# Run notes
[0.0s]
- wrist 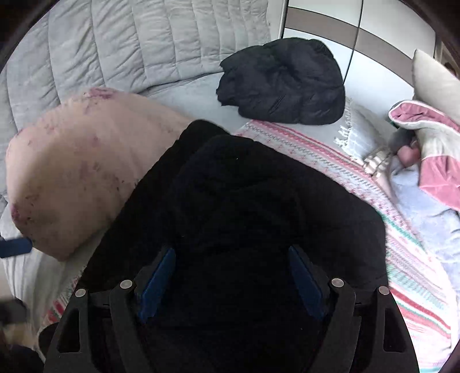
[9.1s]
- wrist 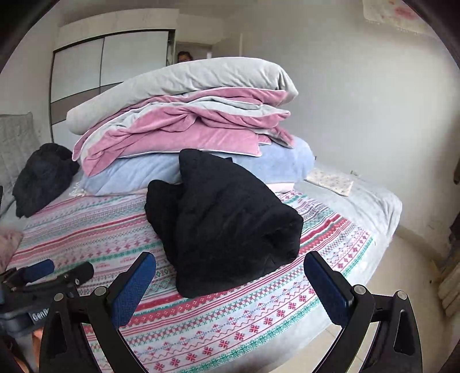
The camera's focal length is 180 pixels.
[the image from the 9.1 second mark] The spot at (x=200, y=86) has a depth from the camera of 48.6 cm.
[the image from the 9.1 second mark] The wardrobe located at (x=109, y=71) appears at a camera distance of 133.2 cm.
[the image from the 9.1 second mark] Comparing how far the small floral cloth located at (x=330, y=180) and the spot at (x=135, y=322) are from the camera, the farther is the small floral cloth located at (x=330, y=180).
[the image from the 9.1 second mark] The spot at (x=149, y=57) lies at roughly 155.9 cm from the camera.
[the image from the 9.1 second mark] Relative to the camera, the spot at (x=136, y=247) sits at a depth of 37.7 cm.
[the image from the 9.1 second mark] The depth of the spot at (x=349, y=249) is 39.2 cm.
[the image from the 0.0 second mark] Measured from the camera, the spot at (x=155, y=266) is 8.5 cm away.
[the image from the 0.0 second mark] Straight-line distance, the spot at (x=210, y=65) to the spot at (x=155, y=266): 79.7 cm.
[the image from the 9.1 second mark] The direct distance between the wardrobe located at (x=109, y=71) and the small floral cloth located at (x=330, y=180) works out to 248.7 cm.
